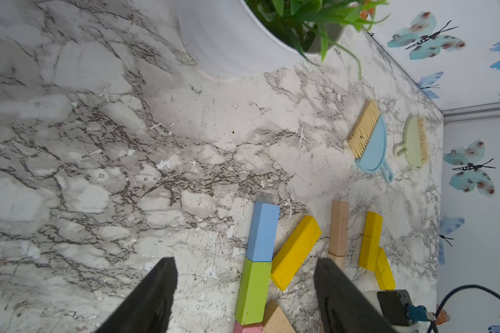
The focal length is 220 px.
If you measured the yellow bar near (291, 256) with a tape, what would you get along its longest side?
1) 0.092 meters 2) 0.159 meters

1

Tell me how far it is between the yellow bar near (291, 256) and the tan block near (340, 208).
1) 0.084 meters 2) 0.043 meters 3) 0.118 meters 4) 0.060 meters

3

The yellow bar near (291, 256): how wide?
1) 0.051 meters 2) 0.075 meters 3) 0.034 meters 4) 0.023 meters

3

In terms of distance to the camera, which is greater: the yellow bar near (291, 256) or the tan block near (340, 208)?
1) the tan block 2) the yellow bar

1

